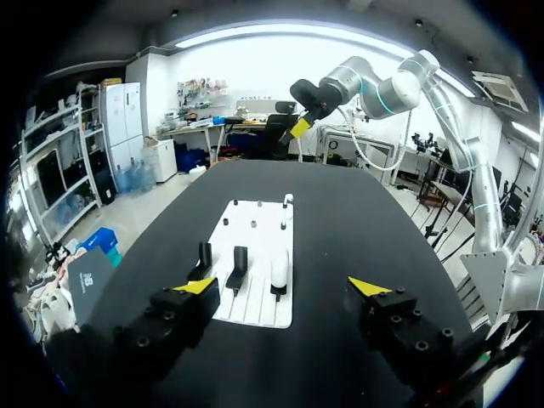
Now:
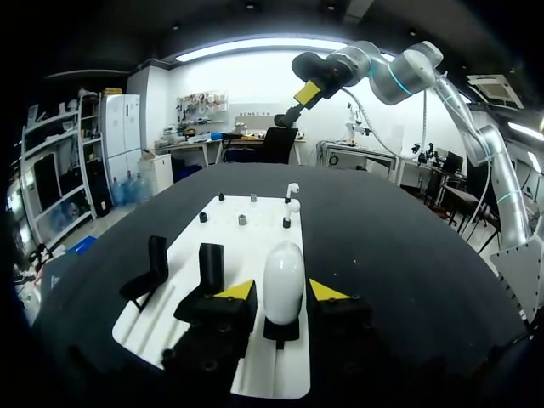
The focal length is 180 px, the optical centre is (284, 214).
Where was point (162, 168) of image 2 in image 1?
[166, 154]
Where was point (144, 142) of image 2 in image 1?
[146, 128]
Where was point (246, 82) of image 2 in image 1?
[248, 67]
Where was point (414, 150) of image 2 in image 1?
[413, 138]
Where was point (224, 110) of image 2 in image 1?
[226, 95]
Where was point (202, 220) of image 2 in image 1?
[225, 224]
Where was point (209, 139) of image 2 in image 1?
[211, 124]
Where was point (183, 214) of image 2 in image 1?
[208, 217]
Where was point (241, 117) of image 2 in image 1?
[243, 101]
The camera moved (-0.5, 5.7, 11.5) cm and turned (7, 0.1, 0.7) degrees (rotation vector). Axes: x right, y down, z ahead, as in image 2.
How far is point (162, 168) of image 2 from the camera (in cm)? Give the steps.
Match in image 1: (166, 154)
Lens distortion: too large to triangulate
Estimated depth ≈ 217.7 cm
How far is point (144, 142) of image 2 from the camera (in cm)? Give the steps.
Match in image 1: (146, 128)
Lens distortion: too large to triangulate
Estimated depth ≈ 236.9 cm
